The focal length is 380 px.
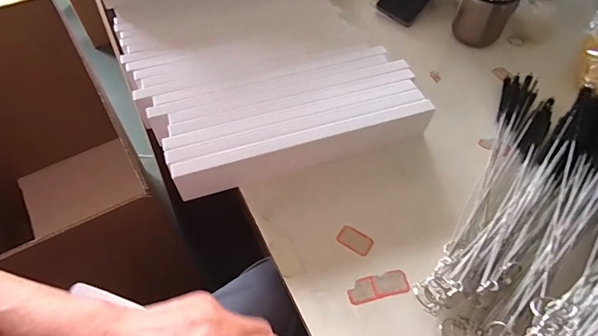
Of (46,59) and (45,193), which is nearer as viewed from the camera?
(46,59)

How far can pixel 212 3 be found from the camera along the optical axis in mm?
581

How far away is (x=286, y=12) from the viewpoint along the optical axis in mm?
585

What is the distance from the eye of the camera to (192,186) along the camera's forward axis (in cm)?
41.0

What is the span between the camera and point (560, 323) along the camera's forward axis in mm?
315

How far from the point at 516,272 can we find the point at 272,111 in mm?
304

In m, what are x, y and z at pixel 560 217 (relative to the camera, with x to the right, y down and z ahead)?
(0.266, 0.051, 0.384)

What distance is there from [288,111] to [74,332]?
11.53 inches

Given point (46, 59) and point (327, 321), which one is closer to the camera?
point (327, 321)

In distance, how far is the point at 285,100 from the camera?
0.451 meters

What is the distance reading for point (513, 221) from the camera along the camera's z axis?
0.398 meters

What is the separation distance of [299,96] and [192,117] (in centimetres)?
12.8

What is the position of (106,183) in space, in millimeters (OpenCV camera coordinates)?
(-595, 50, 1169)

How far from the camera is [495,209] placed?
0.412 metres

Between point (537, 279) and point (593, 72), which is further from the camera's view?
point (593, 72)

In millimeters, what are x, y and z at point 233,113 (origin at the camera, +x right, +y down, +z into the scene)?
(-76, -63, 438)

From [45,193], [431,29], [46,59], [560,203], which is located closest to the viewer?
[560,203]

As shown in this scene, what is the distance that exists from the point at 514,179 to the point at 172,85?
1.381ft

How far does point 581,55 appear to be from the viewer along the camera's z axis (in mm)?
518

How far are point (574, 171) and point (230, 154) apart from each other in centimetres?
37.0

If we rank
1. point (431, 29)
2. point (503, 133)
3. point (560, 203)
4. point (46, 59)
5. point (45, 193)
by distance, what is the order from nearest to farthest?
1. point (560, 203)
2. point (503, 133)
3. point (431, 29)
4. point (46, 59)
5. point (45, 193)

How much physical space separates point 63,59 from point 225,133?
2.528 feet

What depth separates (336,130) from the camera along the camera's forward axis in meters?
0.432
